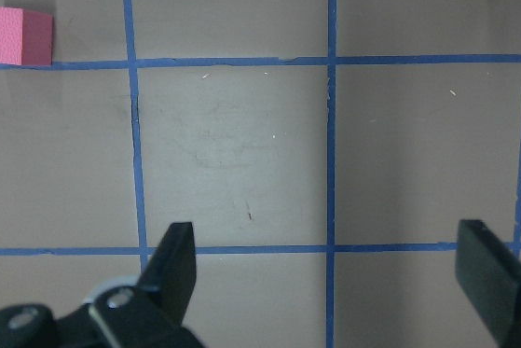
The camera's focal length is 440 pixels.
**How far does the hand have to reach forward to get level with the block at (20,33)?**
approximately 0.314 meters

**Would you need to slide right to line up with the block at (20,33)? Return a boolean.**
false

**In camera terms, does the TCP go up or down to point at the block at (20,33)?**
up

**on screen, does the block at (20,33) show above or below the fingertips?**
above

